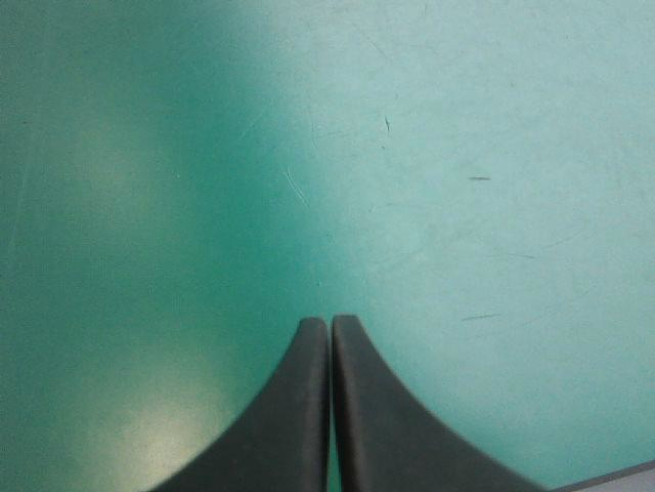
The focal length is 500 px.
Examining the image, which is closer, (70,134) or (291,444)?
(291,444)

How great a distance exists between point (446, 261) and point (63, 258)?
0.558 ft

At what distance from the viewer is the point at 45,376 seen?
0.222m

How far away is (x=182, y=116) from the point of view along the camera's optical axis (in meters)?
0.240

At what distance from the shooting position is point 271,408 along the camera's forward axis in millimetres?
79

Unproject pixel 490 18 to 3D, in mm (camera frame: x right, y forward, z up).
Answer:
(74, 229, 90)

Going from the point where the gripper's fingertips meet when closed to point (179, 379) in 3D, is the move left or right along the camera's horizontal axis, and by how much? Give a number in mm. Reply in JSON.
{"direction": "left", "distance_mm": 62}

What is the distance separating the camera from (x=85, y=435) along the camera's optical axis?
0.702 ft

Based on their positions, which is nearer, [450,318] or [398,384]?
[398,384]

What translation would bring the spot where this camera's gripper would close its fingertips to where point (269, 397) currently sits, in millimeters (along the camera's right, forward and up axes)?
(-10, -37, 3)

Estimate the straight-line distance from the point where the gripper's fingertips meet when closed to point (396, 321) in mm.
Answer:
90

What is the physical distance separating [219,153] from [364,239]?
78 mm

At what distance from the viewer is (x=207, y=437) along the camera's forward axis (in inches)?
8.14

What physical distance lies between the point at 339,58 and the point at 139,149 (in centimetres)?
10.3

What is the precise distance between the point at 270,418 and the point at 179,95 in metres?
0.199

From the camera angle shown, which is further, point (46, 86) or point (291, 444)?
point (46, 86)

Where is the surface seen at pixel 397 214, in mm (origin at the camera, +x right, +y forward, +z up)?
(31, 215, 2)

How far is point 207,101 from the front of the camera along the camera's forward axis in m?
0.240

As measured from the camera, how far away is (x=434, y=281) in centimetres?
20.7

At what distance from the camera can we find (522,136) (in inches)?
8.45

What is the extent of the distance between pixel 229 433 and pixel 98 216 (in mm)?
188

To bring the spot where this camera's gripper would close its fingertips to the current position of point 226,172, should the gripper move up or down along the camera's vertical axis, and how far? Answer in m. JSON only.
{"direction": "up", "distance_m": 0.053}

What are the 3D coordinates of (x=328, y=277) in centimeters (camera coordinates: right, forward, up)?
(0.2, 21.3, -2.4)

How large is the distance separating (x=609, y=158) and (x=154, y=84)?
20.6cm

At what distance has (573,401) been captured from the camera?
19.0 centimetres
